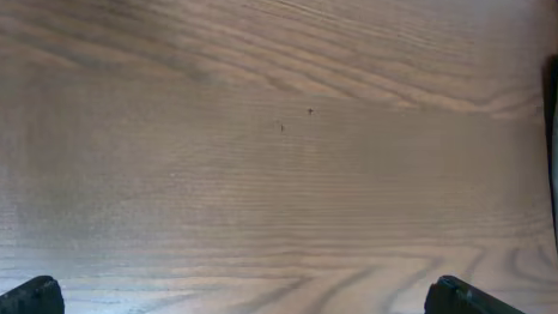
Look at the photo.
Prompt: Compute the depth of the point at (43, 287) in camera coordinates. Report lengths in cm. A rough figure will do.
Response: 8 cm

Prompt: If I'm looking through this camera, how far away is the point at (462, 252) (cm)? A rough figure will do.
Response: 51 cm

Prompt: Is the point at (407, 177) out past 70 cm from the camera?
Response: No

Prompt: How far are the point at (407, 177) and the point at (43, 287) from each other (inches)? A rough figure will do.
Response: 17 in

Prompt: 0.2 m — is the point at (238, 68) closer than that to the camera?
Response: No

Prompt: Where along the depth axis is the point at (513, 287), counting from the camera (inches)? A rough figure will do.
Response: 22 in

